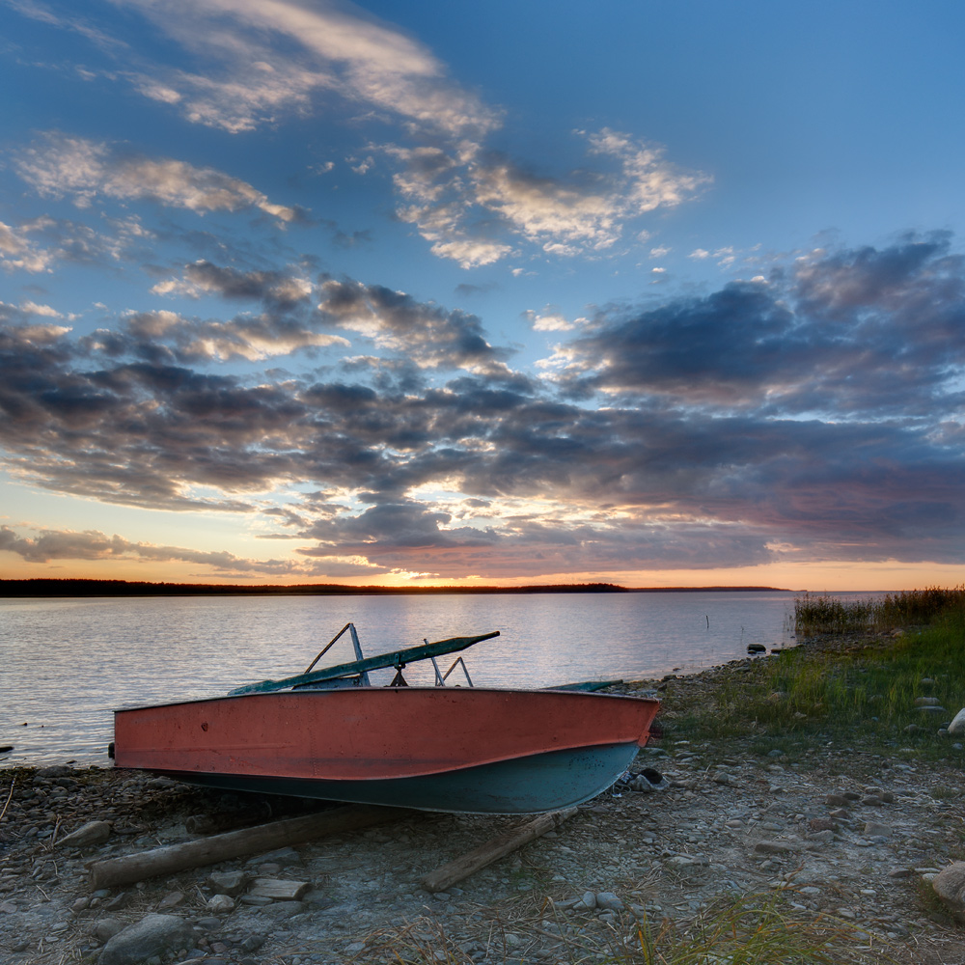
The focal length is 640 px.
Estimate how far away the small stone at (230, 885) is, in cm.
503.1
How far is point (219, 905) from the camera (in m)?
4.730
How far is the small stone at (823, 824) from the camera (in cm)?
601.2
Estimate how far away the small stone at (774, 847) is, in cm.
553.9
